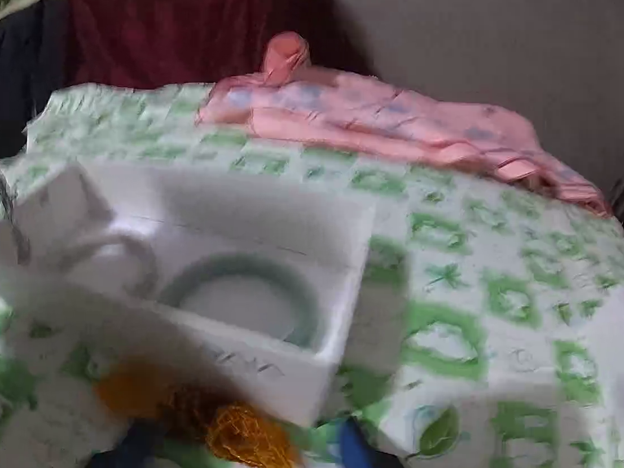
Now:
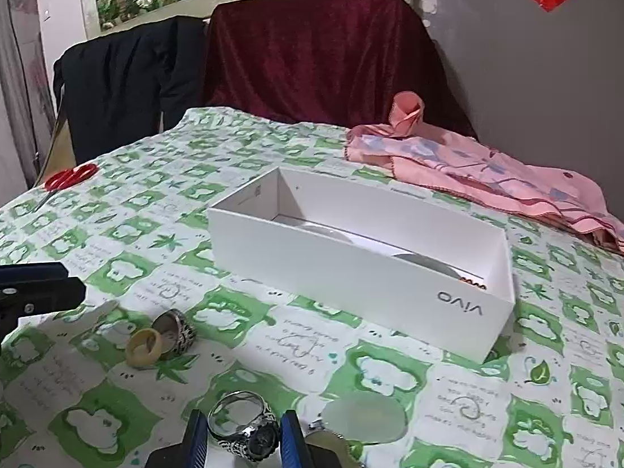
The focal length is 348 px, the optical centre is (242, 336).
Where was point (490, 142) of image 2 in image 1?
[394, 79]
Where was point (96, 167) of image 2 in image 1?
out of view
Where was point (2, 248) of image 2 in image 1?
out of view
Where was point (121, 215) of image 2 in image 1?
out of view
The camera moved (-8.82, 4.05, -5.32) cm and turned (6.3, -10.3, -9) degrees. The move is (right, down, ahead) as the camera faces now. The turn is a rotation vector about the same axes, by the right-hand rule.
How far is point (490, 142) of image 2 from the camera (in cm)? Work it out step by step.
Same point in image 1: (394, 79)
Lens distortion: too large to triangulate
Estimated depth ~ 52.0 cm
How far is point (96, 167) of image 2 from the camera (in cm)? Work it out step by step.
Same point in image 1: out of view, so can't triangulate
Estimated depth ~ 44.9 cm
